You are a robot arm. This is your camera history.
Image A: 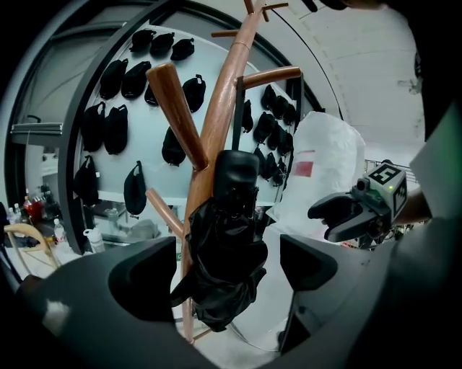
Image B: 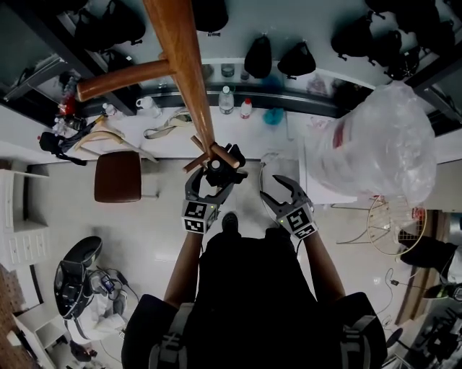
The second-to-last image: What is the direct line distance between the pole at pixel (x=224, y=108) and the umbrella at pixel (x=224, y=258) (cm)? ~15.6 cm
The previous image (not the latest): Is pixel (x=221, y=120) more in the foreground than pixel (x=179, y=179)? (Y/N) Y
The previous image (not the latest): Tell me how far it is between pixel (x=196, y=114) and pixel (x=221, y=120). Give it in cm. ~63.1 cm
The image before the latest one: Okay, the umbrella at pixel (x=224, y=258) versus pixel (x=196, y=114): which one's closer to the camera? The umbrella at pixel (x=224, y=258)
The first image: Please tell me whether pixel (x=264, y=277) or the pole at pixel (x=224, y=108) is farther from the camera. Pixel (x=264, y=277)
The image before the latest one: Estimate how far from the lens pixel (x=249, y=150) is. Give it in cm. ~83.1 cm
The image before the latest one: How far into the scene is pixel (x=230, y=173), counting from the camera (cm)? ~8.6 cm
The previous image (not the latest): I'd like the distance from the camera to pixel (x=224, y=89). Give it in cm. ~10.5 cm
